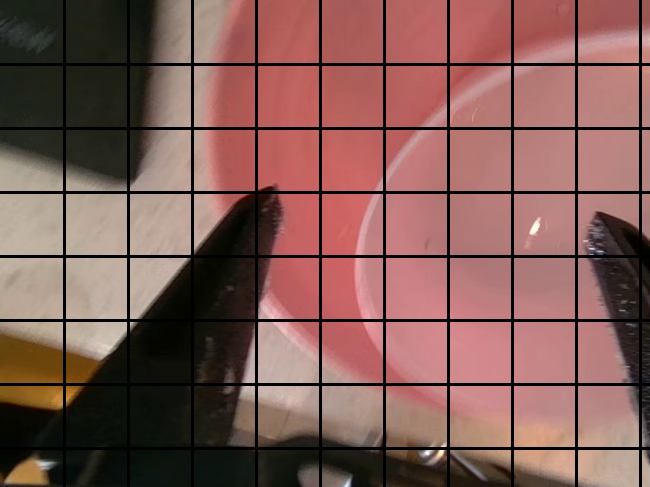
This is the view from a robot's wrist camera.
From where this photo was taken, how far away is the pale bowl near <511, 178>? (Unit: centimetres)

17.3

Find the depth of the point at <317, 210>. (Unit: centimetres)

18.8

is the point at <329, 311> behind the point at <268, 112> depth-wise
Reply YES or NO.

YES

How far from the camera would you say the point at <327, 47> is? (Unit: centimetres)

15.9

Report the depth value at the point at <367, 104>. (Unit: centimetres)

16.7

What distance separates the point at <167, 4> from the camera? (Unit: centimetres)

16.3

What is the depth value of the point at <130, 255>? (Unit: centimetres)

22.4

